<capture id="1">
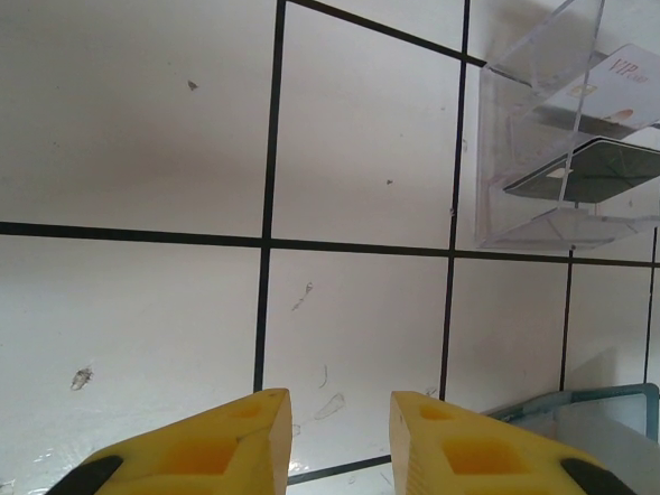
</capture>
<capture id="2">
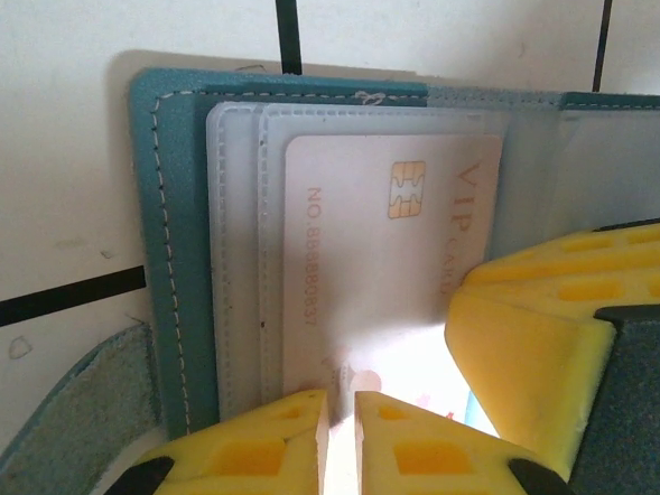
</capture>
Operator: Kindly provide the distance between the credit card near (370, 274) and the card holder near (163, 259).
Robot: approximately 3.9 cm
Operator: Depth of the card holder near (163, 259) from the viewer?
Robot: approximately 7.2 cm
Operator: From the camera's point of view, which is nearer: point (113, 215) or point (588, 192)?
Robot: point (113, 215)
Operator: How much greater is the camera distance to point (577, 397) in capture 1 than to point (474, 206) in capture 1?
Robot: approximately 4.8 cm
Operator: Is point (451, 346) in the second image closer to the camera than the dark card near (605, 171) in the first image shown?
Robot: yes
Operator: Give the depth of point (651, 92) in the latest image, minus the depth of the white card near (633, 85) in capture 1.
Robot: -5.9 cm
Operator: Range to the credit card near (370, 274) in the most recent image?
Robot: approximately 8.8 cm
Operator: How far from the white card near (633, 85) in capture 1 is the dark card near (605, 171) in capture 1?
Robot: approximately 4.2 cm
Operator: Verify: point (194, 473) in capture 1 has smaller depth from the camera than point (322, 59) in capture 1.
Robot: yes
